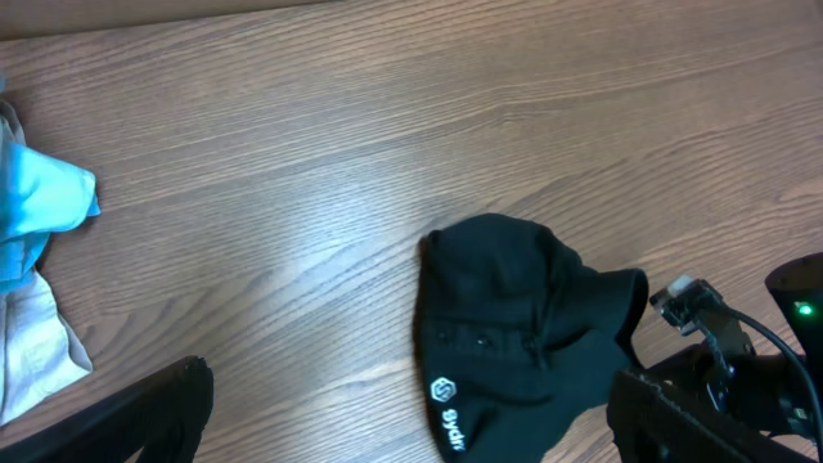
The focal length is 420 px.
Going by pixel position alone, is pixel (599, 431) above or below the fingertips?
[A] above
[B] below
[B]
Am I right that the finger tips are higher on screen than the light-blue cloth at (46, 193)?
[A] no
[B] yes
[A]
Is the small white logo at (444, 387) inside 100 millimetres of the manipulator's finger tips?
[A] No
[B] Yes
[A]
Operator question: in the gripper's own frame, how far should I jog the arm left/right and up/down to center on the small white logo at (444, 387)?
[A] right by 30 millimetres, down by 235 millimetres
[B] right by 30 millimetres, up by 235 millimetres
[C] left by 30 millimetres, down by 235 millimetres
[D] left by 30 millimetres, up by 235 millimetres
[A]
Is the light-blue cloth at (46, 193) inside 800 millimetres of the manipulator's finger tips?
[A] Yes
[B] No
[A]
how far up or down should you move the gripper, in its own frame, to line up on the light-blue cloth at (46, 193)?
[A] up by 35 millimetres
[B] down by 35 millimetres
[B]
